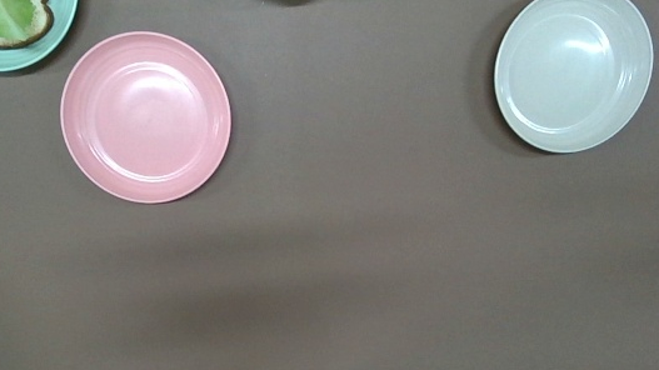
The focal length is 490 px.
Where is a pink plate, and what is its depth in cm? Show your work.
Position in the image: (145, 116)
Edge pixels: (83, 55), (208, 179)
Size in pixels = sqrt((208 - 83)^2 + (179 - 55)^2) = 176 px
Physical size: about 20.1 cm
Depth = focal length * physical size / size in pixels = 490 * 20.1 / 176 = 56.0 cm
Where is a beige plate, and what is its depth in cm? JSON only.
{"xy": [573, 66], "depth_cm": 59.0}
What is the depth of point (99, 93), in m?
0.58
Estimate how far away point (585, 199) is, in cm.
63.5
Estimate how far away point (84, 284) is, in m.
0.63
